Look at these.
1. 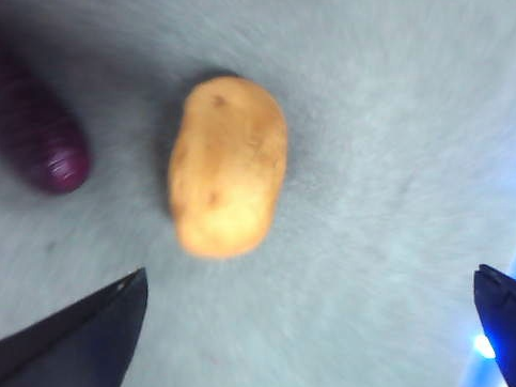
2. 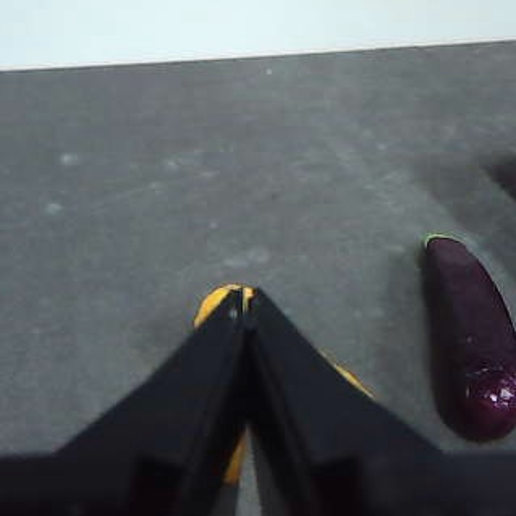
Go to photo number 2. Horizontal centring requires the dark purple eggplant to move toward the left.
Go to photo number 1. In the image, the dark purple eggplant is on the left.
